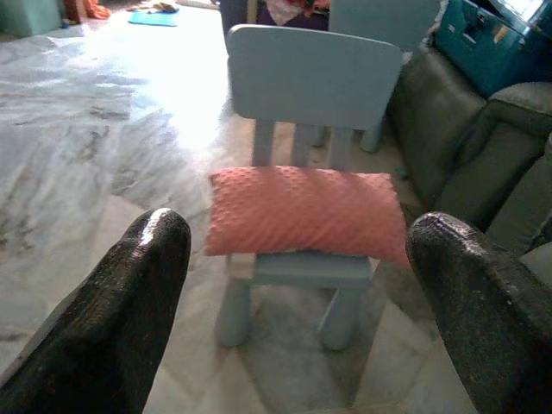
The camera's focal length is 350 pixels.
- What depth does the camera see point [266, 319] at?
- Roughly 94.6 centimeters
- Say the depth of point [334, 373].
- Roughly 86.6 centimeters
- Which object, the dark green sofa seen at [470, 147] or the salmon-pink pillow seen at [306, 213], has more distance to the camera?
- The dark green sofa
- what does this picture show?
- a pinkish-red textured pillow resting on a small light blue-grey chair, with two dark gripper fingers reaching in from the bottom corners.
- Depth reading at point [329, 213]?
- Roughly 71.4 centimeters
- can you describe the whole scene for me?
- it's an indoor room with a shiny marble-look floor, and a small blue-grey chair in the middle has a salmon-pink pillow lying across its seat. a dark sofa runs along the right side with a teal, box-like item on top, and bright light reflects off the floor behind the chair. two dark gripper fingers poke in from the lower left and lower right.
